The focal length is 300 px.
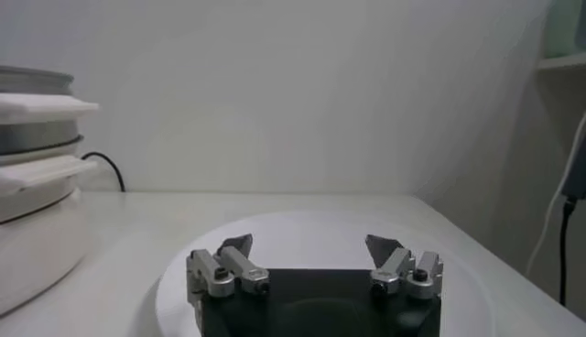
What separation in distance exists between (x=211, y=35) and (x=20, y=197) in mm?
415

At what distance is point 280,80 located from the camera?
59.2 centimetres

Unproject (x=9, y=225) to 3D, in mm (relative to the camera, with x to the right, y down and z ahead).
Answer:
(-267, 52, 277)

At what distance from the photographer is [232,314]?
0.418 feet

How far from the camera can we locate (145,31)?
0.569 m

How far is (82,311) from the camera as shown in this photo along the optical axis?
0.289m

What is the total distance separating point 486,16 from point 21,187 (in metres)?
0.749

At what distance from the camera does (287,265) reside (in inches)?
14.85

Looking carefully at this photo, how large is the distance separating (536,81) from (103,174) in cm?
91.9

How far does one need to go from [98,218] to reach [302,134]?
40.0 cm

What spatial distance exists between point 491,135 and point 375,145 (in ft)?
0.810

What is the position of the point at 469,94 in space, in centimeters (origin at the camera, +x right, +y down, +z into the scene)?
(35.3, -15.3, 60.9)

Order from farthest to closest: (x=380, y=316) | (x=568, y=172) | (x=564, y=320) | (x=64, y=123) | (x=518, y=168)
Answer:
(x=518, y=168), (x=568, y=172), (x=64, y=123), (x=564, y=320), (x=380, y=316)

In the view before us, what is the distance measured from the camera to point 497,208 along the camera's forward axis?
2.208ft

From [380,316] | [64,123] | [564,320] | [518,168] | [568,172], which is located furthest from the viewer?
[518,168]

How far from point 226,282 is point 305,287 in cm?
3.8

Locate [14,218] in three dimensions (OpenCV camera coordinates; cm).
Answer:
(-26.7, 4.6, 28.1)

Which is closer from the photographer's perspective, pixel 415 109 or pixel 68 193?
pixel 68 193

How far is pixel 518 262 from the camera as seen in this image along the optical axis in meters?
0.711

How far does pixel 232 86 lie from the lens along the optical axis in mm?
594

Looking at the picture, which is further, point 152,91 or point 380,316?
point 152,91

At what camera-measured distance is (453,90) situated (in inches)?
23.84

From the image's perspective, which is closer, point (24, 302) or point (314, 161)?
point (24, 302)
